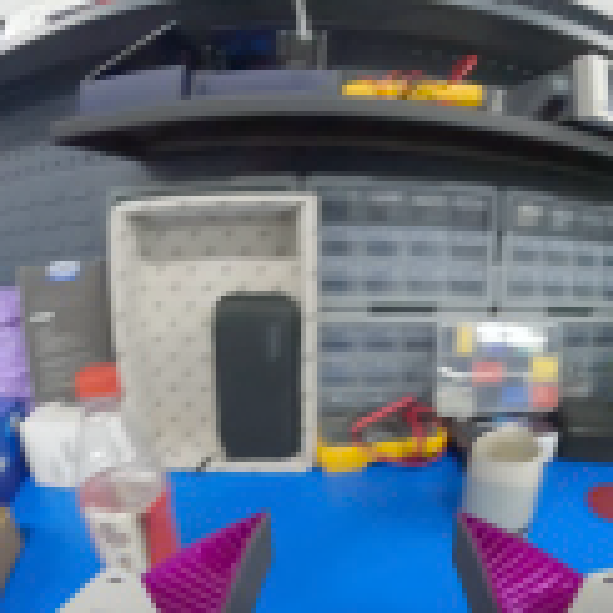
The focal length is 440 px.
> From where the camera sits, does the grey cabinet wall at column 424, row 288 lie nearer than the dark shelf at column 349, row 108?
nope
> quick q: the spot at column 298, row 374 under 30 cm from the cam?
nope
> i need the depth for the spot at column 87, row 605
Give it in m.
0.073 m
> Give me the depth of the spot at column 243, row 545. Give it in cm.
11.6 cm
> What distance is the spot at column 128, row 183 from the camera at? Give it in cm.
71.7 cm
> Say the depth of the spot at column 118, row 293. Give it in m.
0.504 m
